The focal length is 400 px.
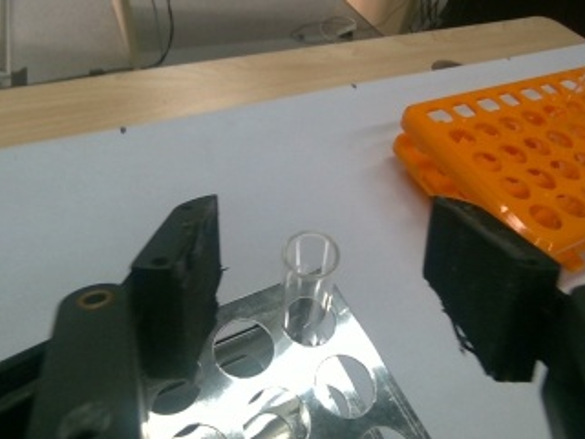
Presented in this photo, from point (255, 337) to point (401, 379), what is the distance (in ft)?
0.35

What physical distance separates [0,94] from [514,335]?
394mm

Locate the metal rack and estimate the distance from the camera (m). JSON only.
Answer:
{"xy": [353, 375], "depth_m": 0.123}

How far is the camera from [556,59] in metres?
0.45

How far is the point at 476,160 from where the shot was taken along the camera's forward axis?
24.3 cm

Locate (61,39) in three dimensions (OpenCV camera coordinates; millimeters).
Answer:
(-928, -723, 1556)

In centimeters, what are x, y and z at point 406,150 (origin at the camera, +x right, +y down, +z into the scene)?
(7.8, -4.7, 27.4)

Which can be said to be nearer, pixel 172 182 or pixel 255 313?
pixel 255 313

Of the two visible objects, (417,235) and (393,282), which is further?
(417,235)

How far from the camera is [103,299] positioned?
6.9 centimetres

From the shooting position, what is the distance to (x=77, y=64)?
4.789 feet

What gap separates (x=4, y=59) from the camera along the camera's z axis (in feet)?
4.66

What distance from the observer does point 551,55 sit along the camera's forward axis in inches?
17.70

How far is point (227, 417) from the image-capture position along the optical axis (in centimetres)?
11.0

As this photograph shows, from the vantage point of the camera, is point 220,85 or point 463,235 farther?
point 220,85

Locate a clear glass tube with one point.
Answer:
(308,275)

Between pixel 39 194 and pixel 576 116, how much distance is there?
0.36m

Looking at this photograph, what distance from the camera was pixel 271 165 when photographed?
281 mm

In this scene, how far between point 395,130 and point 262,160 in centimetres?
11.7
